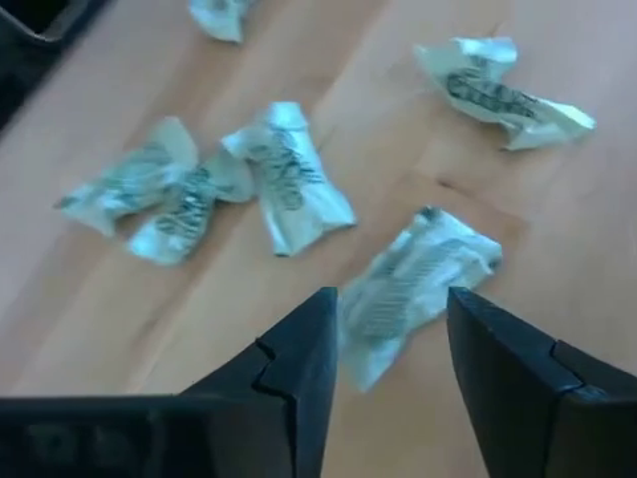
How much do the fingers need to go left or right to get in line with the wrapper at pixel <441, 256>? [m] 0.013 metres to the right, roughly.
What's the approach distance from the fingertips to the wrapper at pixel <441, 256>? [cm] 2.0 centimetres or so.
